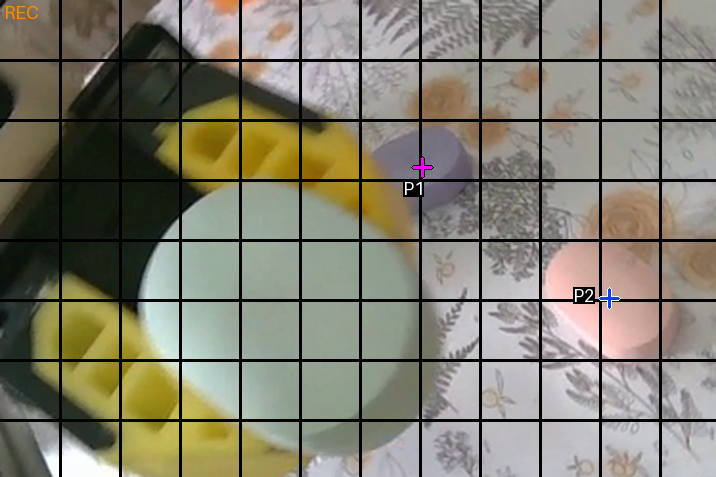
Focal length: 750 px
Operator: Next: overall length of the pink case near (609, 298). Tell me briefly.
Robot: 59 mm end to end.
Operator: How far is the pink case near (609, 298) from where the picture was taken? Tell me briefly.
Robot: 313 mm.
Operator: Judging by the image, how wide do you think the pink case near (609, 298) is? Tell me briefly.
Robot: Close to 42 mm.
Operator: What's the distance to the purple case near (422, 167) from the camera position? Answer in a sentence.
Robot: It's about 403 mm away.
